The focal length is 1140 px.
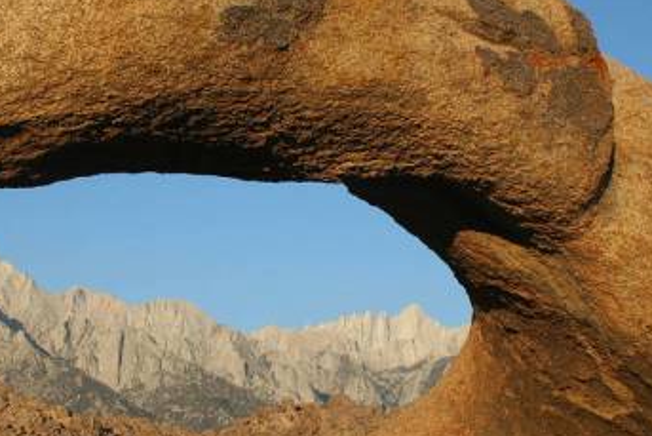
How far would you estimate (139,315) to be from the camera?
189ft

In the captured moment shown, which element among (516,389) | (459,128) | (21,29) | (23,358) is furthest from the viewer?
(23,358)

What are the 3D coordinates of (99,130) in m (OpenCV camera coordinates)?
(-0.74, -0.29, 3.73)

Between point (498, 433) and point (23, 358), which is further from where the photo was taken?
point (23, 358)

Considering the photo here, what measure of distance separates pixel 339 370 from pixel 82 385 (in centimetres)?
1809

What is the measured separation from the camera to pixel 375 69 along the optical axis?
3809mm

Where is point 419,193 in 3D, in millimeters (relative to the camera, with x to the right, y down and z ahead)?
(373, -99, 4589)

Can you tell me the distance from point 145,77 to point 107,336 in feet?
175

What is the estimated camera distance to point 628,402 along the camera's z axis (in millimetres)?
4771

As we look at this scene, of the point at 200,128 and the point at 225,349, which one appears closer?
the point at 200,128

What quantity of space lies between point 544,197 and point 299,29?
3.80 feet

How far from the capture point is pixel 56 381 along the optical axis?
45.9 meters

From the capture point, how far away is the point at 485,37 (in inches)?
160

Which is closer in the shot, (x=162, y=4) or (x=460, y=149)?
(x=162, y=4)

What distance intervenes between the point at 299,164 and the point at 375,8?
718 mm

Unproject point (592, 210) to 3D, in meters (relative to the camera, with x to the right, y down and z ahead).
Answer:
(1.00, -0.03, 4.32)

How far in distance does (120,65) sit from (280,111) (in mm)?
610

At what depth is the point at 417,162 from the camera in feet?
13.7

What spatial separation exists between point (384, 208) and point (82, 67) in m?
1.94

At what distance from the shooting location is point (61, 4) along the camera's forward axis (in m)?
3.40

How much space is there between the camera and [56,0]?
134 inches

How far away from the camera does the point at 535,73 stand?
415cm

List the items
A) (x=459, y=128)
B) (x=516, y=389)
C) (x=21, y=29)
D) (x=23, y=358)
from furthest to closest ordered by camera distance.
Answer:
(x=23, y=358), (x=516, y=389), (x=459, y=128), (x=21, y=29)
